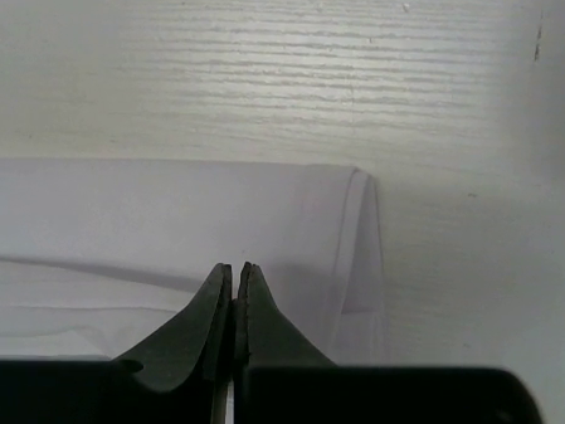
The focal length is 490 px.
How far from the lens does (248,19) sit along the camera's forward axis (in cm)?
20.6

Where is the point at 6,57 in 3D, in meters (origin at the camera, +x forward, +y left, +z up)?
(0.226, 0.130, 0.073)

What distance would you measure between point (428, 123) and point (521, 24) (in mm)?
49

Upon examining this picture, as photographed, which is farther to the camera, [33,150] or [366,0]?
[33,150]

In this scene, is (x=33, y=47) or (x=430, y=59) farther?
(x=33, y=47)

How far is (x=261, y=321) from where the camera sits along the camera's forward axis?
0.320 ft

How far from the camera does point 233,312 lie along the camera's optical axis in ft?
0.36

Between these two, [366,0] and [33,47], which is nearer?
[366,0]

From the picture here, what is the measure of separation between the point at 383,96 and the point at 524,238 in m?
0.08

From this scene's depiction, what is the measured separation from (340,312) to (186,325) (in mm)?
130

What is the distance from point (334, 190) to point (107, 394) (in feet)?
0.59

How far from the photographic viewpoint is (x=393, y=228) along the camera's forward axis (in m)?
0.21

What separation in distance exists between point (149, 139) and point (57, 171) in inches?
1.96

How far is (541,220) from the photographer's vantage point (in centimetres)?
19.9

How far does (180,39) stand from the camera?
0.695 ft

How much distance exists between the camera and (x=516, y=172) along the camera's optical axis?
198mm

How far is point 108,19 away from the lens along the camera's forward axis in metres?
0.22

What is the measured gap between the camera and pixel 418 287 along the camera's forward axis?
0.689 feet

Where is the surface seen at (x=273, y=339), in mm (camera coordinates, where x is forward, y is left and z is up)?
(89, 2, -23)

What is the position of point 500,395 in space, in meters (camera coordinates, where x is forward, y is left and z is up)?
(0.033, -0.015, -0.012)

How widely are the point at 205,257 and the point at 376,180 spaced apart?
83 millimetres
